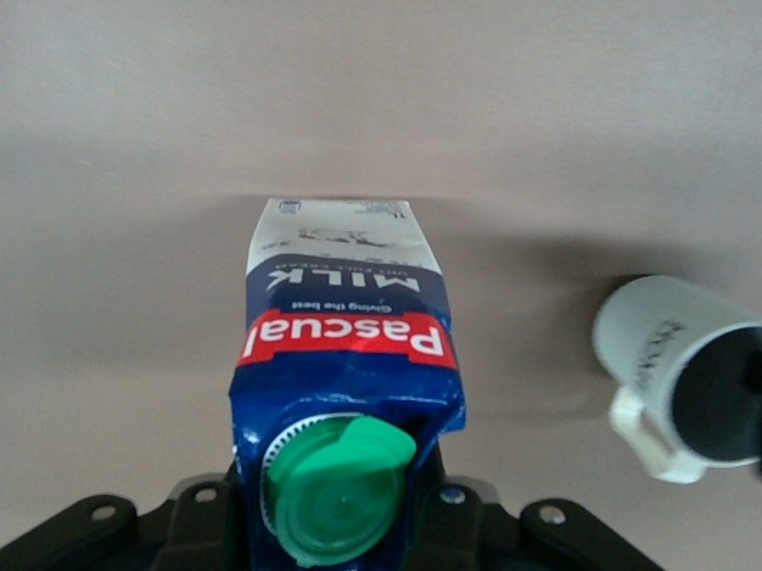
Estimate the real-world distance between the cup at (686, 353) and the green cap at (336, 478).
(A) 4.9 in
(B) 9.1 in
(B)
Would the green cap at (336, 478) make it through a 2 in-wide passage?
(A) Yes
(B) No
(A)
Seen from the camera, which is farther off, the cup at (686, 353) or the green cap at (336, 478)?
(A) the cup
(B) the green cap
(A)
